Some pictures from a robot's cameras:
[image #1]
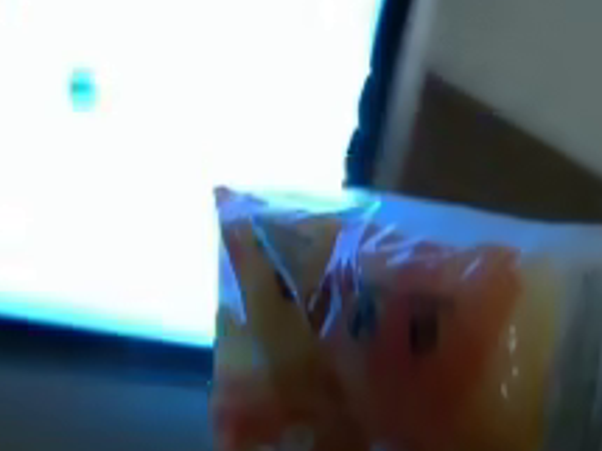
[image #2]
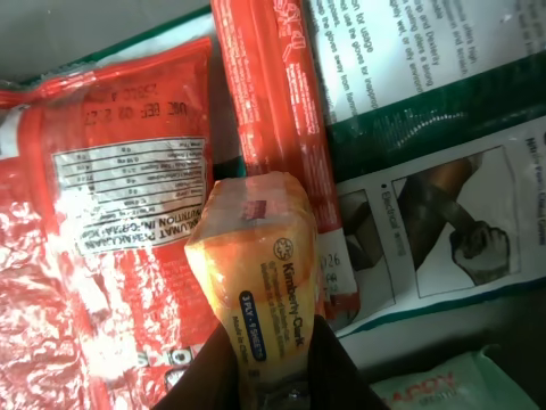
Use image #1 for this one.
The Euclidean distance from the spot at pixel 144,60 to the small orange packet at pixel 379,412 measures 6.9 centimeters.
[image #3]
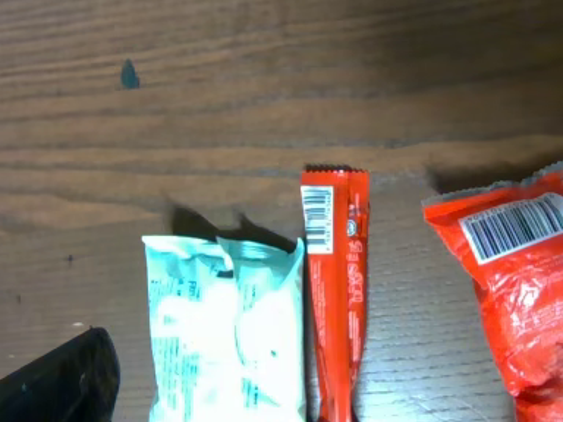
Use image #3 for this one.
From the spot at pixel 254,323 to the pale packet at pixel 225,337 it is 1.5 centimeters.
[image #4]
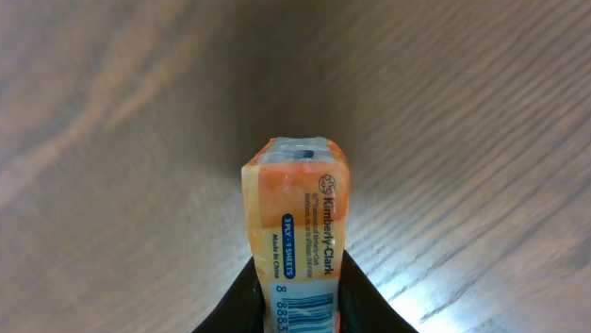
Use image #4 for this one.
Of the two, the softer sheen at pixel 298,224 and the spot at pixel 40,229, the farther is the spot at pixel 40,229.
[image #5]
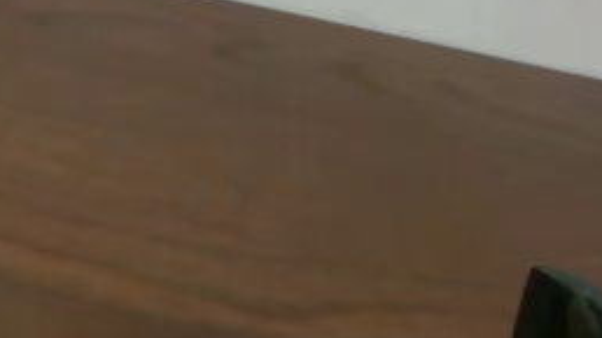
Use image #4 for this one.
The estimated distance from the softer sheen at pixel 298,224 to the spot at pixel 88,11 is 15.6 centimeters.
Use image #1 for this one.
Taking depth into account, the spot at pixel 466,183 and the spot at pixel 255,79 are 14.6 centimeters apart.
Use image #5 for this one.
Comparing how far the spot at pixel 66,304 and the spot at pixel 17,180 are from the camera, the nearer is the spot at pixel 66,304.
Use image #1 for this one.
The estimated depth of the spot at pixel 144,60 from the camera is 13.5 centimeters.
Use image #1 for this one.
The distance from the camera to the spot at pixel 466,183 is 27.6 centimeters.
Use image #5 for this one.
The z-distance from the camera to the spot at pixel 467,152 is 50.8 centimeters.
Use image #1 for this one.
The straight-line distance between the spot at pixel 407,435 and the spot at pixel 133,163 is 6.6 centimeters.
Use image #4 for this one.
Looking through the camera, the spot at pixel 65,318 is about 16.3 centimeters away.
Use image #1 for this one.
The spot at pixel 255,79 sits 14.3 centimeters from the camera.
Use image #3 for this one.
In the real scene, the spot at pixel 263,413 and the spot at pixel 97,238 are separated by 12.8 centimeters, point to point.
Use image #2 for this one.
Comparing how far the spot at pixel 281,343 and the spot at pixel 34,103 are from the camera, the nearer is the spot at pixel 281,343.
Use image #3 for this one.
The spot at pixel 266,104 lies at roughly 24.6 centimeters from the camera.
